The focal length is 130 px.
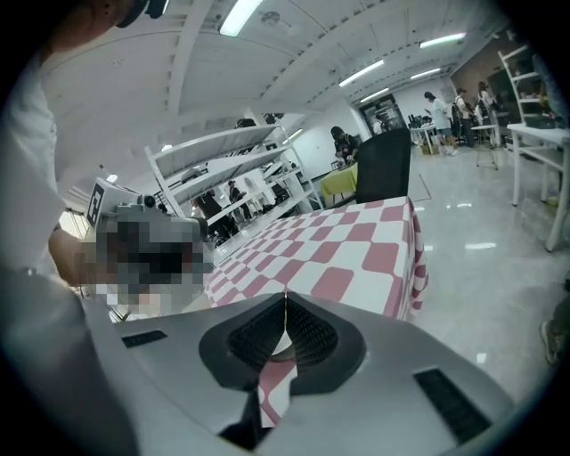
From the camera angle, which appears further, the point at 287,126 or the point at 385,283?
the point at 287,126

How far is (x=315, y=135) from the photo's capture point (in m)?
4.812

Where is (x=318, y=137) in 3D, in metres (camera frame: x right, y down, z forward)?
(1.304, -3.625, 4.798)

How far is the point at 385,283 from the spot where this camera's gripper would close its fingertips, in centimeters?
19.6

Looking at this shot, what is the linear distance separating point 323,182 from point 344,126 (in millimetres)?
3640

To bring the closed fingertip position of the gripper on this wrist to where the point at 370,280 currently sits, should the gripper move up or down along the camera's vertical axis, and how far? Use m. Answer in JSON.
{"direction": "down", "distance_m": 0.043}

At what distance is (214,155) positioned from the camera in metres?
1.759

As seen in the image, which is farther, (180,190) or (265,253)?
(180,190)

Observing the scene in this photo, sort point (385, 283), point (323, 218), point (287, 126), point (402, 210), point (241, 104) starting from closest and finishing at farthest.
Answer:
point (385, 283) < point (402, 210) < point (323, 218) < point (241, 104) < point (287, 126)

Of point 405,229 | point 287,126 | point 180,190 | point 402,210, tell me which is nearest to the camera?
point 405,229

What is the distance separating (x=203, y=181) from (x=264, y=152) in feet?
3.019

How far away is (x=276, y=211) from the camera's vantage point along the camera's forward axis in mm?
2085

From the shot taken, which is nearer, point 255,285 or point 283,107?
point 255,285

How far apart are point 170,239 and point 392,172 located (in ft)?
2.576

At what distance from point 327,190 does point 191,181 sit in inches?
84.89

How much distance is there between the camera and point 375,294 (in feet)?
0.601

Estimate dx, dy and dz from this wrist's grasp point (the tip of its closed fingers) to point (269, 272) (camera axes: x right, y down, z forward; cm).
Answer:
(-4.5, 9.0, 29.7)

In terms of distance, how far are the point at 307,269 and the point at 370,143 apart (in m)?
0.826

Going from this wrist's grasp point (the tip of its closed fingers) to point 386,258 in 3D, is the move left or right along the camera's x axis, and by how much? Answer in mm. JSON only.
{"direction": "right", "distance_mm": 203}

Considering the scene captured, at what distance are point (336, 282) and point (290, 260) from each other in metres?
0.179

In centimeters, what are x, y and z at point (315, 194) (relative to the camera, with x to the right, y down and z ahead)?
(52.7, -57.8, 233.3)

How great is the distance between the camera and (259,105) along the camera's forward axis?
91.48 inches

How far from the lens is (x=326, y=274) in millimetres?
281

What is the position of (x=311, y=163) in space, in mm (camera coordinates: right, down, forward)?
(1098, -2786, 5525)

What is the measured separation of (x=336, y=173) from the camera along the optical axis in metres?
2.246

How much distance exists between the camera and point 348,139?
7.644 ft

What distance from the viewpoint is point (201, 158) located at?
1575mm
